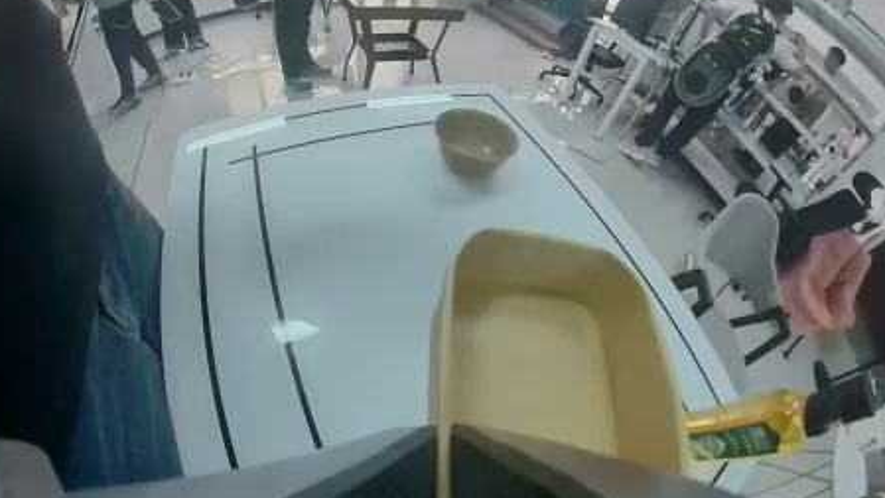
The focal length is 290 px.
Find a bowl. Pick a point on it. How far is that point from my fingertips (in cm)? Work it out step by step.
Where the fingertips would meet: at (423, 416), depth: about 10.7 cm
Bowl: at (474, 140), depth: about 41.6 cm
Forward = object depth - fingertip depth = 41.6 - 10.7 = 30.9 cm
Right of the fingertips: about 5.5 cm
Down from the fingertips: about -25.7 cm
Straight-line distance = sqrt(forward^2 + right^2 + down^2) = sqrt(30.9^2 + 5.5^2 + (-25.7)^2) = 40.6 cm
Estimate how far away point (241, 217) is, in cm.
30.8
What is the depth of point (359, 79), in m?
2.00
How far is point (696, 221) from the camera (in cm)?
183.5
